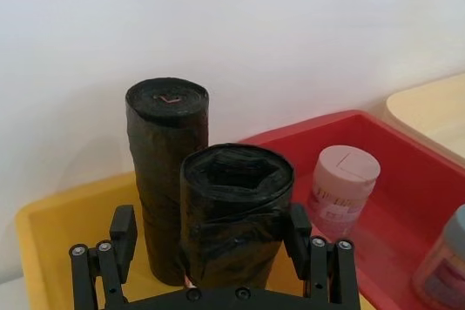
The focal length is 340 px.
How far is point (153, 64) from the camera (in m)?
0.26
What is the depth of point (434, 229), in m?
0.33
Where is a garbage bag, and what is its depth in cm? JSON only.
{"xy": [168, 106], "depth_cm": 18.1}
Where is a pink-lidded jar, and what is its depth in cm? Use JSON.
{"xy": [346, 171], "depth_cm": 27.6}
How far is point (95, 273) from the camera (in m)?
0.15
